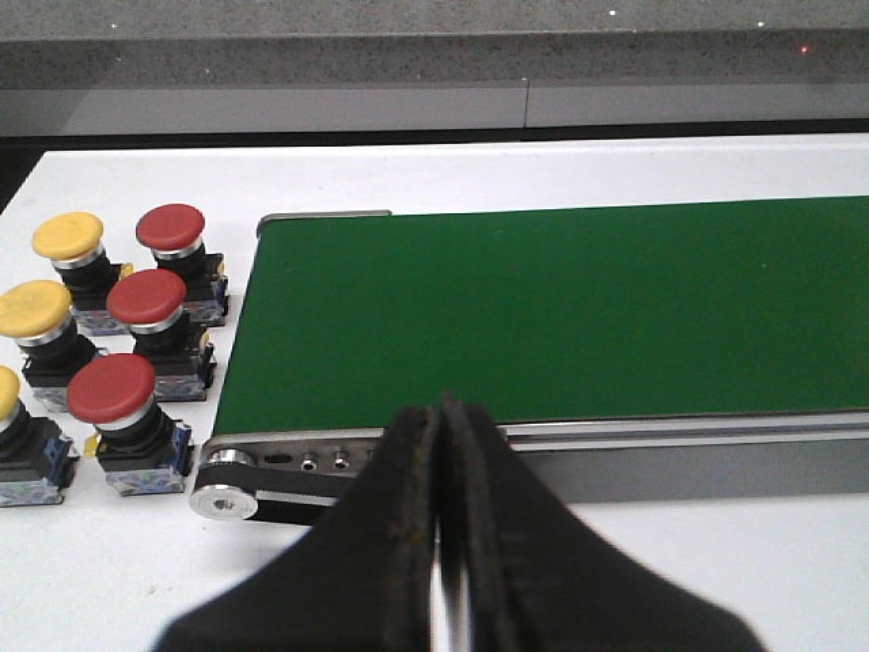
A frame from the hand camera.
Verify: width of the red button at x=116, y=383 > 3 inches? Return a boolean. false
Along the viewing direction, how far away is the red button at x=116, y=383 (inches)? 11.9
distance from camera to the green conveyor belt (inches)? 13.3
